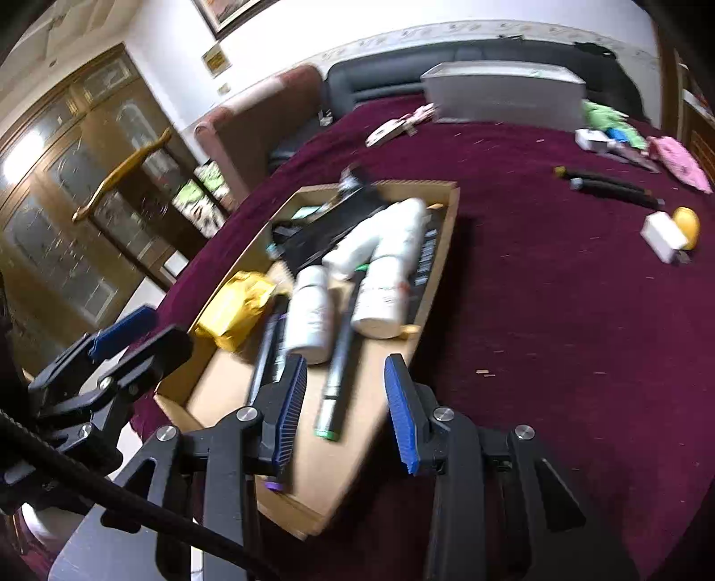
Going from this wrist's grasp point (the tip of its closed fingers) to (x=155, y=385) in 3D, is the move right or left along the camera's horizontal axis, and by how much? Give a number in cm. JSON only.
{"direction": "left", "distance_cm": 7.7}

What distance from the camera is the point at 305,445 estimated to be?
0.551ft

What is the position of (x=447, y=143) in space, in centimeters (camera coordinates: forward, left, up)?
(35.2, -15.7, 22.8)

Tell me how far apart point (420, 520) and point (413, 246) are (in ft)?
0.64

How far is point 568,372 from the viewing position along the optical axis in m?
0.13

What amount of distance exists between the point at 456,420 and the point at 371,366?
11.9 cm

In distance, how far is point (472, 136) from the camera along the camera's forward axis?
34.4 cm

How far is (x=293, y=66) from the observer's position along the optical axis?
1425mm

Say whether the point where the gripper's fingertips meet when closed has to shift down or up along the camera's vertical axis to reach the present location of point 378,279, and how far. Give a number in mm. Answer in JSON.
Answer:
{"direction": "up", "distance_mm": 47}

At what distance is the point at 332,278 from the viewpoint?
254mm

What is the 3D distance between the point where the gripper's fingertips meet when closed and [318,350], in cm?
6.1

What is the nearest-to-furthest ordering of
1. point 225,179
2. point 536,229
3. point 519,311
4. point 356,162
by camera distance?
point 519,311 < point 536,229 < point 356,162 < point 225,179

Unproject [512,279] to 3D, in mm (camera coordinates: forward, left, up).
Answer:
(191, -135, 12)

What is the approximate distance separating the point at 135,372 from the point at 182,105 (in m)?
3.20

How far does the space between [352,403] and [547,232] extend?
228 mm

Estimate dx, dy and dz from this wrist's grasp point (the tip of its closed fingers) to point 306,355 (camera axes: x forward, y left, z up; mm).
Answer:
(63, 27, -7)

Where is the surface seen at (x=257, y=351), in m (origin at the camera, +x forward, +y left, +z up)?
(0.230, 0.075, -0.051)

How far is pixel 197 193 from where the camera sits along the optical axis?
1834 millimetres

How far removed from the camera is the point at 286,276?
11.15 inches

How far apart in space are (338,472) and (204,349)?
0.18 m

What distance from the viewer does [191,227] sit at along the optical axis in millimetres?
804

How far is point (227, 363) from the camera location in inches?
9.45

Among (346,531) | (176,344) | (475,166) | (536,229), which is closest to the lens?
(176,344)

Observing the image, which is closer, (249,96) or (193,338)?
(193,338)

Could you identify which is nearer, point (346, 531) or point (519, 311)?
point (346, 531)

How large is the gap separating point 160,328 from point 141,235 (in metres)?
2.77

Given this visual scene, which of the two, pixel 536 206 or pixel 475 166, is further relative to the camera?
pixel 475 166
